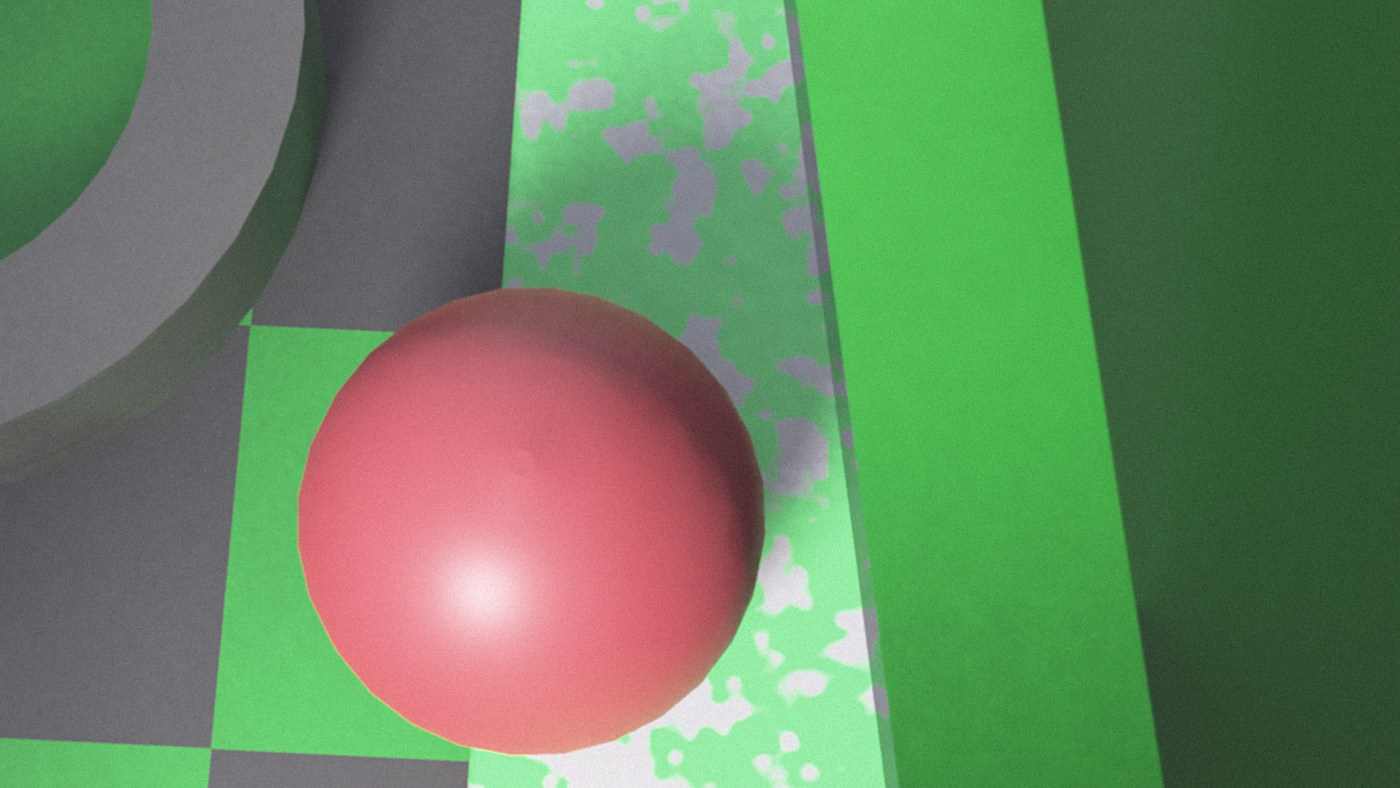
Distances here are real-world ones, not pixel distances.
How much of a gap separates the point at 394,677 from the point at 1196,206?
25.55 inches

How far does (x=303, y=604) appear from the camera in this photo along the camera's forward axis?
37.9 centimetres

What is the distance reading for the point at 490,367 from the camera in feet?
1.091

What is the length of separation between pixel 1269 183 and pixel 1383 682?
0.155 m

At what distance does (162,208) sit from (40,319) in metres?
0.021

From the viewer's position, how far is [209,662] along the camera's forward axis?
0.377 m

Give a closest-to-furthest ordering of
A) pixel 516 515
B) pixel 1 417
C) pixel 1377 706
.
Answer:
pixel 516 515 → pixel 1 417 → pixel 1377 706

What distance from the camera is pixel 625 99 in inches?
15.73

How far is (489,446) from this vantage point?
327 mm

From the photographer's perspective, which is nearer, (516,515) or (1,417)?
(516,515)

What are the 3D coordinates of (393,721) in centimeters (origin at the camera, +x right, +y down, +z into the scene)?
(-4.0, 4.2, 37.5)

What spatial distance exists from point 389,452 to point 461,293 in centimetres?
6.3

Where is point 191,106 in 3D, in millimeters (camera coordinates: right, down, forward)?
(-65, -37, 372)

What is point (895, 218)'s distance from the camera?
3.857ft

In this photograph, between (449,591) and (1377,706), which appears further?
(1377,706)

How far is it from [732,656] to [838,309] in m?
0.791

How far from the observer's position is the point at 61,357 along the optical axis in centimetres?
36.3

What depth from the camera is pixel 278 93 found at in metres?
0.373

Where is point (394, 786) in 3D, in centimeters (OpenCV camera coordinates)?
(-3.9, 5.0, 37.3)

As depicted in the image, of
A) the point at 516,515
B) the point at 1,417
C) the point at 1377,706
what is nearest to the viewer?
the point at 516,515

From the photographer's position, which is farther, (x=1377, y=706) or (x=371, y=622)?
(x=1377, y=706)

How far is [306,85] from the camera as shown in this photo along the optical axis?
0.381m

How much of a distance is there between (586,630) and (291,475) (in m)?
0.071
